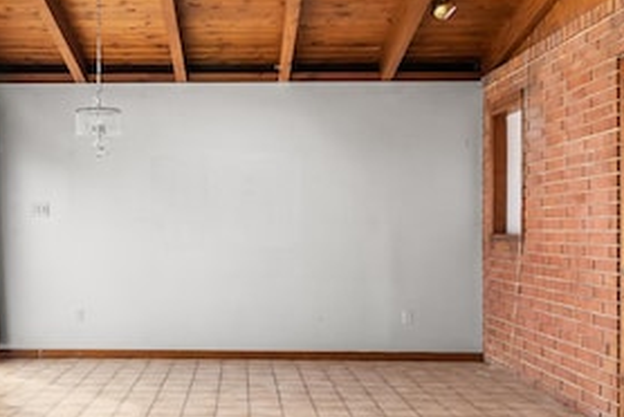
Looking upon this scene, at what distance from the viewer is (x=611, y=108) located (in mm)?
4715

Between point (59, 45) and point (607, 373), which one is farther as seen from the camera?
point (59, 45)

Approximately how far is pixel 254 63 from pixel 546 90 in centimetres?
258

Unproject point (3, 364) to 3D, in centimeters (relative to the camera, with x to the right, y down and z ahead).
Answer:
(-282, 142, 600)

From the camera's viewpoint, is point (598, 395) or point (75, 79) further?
point (75, 79)

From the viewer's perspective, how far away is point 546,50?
5677mm

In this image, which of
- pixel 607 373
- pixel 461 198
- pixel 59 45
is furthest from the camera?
pixel 461 198

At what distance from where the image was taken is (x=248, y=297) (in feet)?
21.8

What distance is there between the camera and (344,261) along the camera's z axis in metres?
6.76

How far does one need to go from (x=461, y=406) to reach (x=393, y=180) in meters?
2.51

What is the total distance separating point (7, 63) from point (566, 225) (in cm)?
507

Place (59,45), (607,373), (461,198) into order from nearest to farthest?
(607,373)
(59,45)
(461,198)

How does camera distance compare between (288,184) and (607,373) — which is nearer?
(607,373)

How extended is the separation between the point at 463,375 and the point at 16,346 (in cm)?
407

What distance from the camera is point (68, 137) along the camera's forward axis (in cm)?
653

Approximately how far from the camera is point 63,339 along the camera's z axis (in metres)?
6.40

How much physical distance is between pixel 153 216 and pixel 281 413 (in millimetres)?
2692

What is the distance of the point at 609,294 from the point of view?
15.4 ft

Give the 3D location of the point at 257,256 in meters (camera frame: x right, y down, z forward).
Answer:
(-0.55, 0.47, 6.66)

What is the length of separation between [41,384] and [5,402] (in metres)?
0.62

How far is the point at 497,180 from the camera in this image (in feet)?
22.0

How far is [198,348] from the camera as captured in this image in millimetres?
6558

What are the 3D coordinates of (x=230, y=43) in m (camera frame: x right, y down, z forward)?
(-0.77, -1.48, 6.42)
